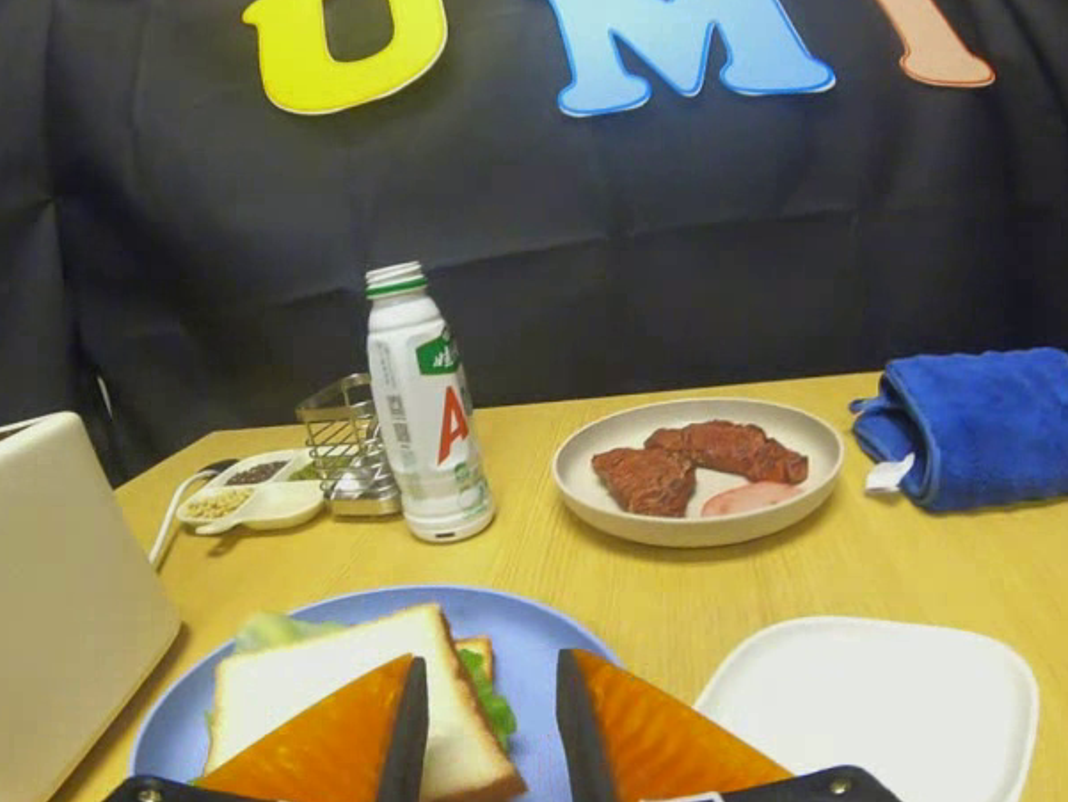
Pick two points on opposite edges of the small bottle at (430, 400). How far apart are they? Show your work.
Actual size ≈ 5.9 cm
Opposite edges: (377, 413), (467, 392)
Apparent size = √((467 − 377)² + (413 − 392)²) = 92 px
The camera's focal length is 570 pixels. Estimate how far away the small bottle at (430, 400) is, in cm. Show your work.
Depth = focal length × actual size ÷ apparent size = 570 × 5.9 ÷ 92 = 36.6 cm
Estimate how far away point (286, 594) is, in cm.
34.0
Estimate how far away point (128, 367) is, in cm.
84.4
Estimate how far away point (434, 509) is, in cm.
37.5
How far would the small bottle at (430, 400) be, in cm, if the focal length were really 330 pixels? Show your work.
Depth = focal length × actual size ÷ apparent size = 330 × 5.9 ÷ 92 = 21.2 cm
